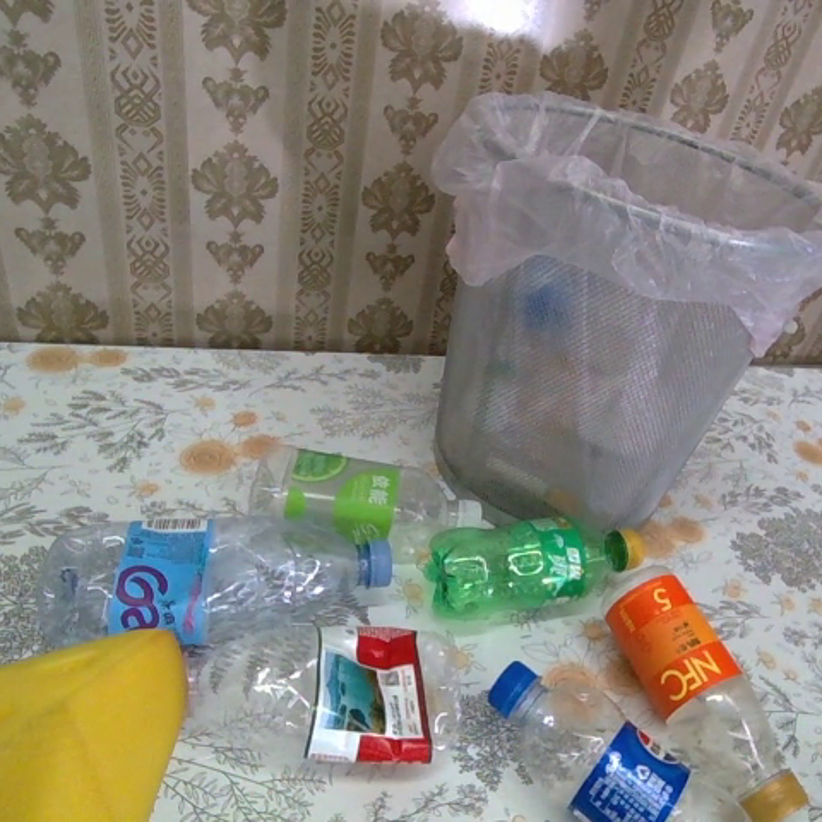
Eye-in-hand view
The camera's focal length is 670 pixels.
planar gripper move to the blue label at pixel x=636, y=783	Right: 6.6 cm and down: 24.5 cm.
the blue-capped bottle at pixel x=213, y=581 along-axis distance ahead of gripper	23.3 cm.
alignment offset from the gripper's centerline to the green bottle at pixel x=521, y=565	Right: 1.0 cm and down: 21.5 cm.
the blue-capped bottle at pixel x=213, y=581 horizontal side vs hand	Left.
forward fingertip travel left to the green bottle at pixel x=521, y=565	28.6 cm.
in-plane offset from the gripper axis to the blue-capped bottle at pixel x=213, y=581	Left: 17.0 cm and down: 18.4 cm.
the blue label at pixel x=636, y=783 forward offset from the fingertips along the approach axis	15.2 cm.
